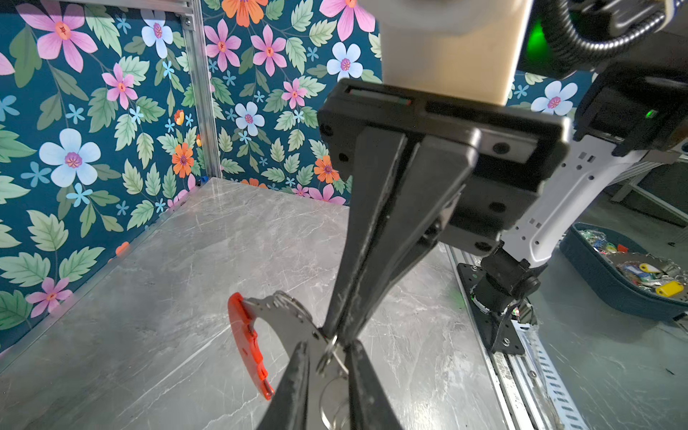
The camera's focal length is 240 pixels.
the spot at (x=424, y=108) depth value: 10.2 centimeters
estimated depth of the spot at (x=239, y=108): 68.3 centimeters
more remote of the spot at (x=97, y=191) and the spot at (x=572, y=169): the spot at (x=97, y=191)
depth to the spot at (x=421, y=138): 9.7 centimeters
